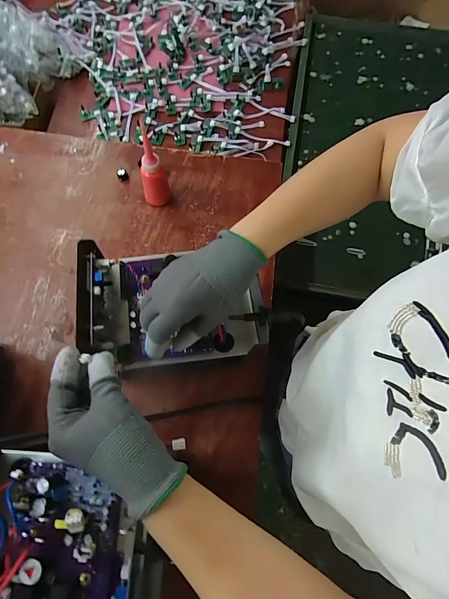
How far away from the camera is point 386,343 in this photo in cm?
24.1

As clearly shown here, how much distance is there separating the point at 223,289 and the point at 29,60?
2.660ft

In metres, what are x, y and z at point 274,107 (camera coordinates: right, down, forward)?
(0.120, -0.471, 0.801)

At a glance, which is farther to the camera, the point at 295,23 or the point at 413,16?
the point at 413,16

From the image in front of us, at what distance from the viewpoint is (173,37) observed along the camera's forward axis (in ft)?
2.692

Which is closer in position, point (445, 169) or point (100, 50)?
point (445, 169)

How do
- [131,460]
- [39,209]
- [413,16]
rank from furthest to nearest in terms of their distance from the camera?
[413,16]
[39,209]
[131,460]

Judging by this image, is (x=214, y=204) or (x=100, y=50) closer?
(x=214, y=204)

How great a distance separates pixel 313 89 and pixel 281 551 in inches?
38.55

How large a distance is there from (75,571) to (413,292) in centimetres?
41.0

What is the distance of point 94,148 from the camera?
0.642 metres

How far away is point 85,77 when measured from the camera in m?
0.797

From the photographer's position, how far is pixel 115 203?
60.0cm

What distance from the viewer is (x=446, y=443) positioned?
0.192 metres

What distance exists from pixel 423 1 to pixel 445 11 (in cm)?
8.8

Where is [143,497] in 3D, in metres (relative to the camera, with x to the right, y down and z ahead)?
(-0.058, 0.141, 0.215)

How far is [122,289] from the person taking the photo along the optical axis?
40.7 cm

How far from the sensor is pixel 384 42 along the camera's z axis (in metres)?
0.903

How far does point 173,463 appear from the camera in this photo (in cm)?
24.0

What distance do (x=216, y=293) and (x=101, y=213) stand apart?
0.403 m

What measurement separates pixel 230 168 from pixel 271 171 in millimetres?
84

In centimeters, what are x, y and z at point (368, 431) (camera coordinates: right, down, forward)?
(10.4, 9.6, 23.1)

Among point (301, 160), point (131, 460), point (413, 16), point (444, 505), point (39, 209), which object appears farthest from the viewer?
point (413, 16)
